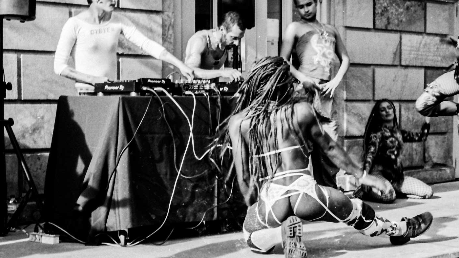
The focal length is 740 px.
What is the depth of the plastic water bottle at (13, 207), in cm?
658.6
